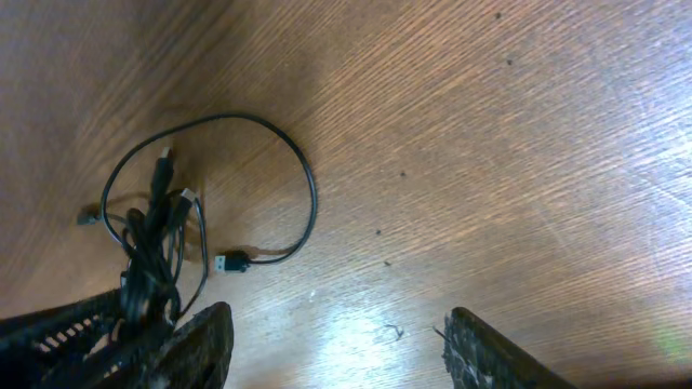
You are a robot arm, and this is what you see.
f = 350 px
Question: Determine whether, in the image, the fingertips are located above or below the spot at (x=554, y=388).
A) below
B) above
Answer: B) above

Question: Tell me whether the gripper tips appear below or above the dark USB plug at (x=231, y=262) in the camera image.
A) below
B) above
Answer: A) below

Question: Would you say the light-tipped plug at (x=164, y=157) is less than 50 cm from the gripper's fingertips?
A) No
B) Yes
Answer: B) Yes

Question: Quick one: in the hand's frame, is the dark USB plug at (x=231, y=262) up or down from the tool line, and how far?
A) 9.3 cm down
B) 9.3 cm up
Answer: A) 9.3 cm down

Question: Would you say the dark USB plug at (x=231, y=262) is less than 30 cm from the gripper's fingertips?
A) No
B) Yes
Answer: B) Yes

